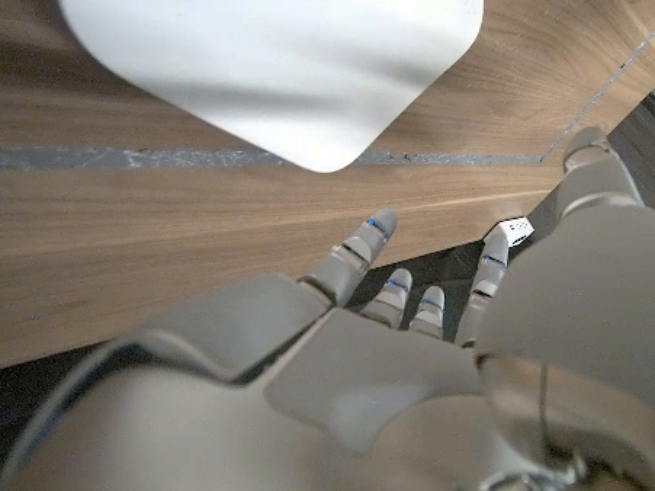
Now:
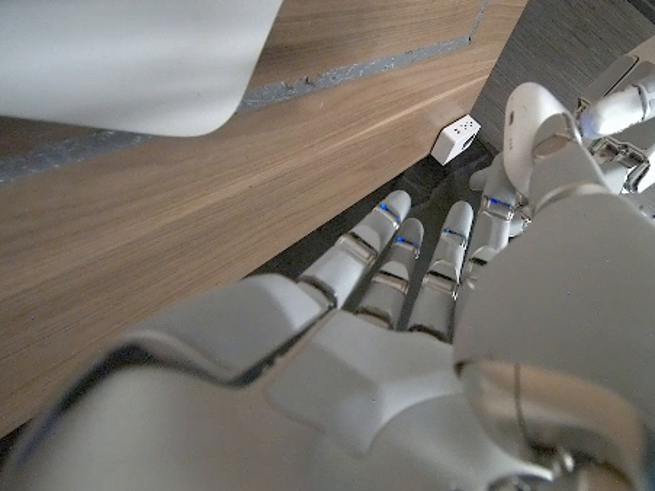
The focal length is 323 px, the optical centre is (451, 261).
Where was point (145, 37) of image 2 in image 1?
[319, 104]
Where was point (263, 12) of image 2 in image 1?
[396, 106]
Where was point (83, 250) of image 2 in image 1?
[208, 225]
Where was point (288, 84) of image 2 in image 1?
[391, 155]
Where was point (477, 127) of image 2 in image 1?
[530, 229]
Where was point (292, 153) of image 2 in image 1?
[374, 203]
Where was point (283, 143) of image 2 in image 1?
[371, 194]
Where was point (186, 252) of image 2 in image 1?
[268, 252]
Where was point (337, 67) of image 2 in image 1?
[431, 152]
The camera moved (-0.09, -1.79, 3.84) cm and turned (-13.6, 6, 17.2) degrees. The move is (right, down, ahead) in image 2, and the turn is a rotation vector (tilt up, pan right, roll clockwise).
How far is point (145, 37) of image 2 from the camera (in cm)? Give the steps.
Same point in image 1: (319, 104)
Lens distortion: small, but non-square pixels can throw off triangulation
Estimated depth: about 17.8 cm
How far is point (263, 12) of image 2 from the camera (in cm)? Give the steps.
Same point in image 1: (396, 106)
Lens distortion: small, but non-square pixels can throw off triangulation
Estimated depth: about 22.1 cm
